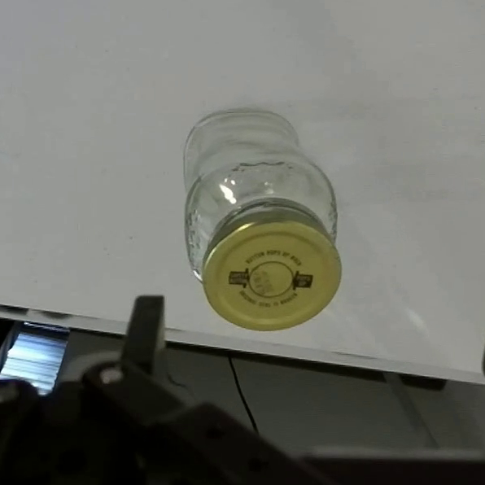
If the fingers spread to 140 millimetres, is the yellow lid too wide for them? (Y/N)
N

Would the jar turn out too wide for fingers spreading to 37 millimetres? (Y/N)
Y

the spot where the jar at 262,199 is: what camera-relative move (left/right, up/down, forward/back) gets the yellow lid at 273,259 there?
left 4 millimetres / up 28 millimetres / forward 7 millimetres

